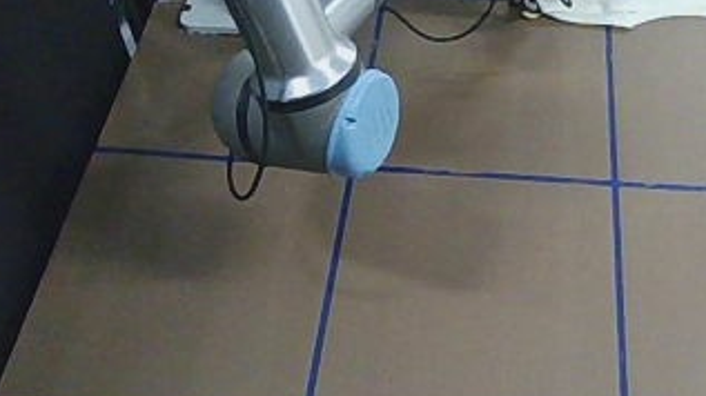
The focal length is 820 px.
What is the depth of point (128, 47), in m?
1.42
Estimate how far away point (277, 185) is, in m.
1.23
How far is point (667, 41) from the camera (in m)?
1.41
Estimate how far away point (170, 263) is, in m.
1.16
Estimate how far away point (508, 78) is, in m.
1.36
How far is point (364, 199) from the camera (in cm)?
121.6
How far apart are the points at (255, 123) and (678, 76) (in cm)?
76.3
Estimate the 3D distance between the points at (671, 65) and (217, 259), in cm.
79.0
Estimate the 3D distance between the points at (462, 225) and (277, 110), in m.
0.42
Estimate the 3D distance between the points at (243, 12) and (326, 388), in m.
0.51
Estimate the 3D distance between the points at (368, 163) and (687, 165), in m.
0.58
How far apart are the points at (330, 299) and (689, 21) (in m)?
0.80
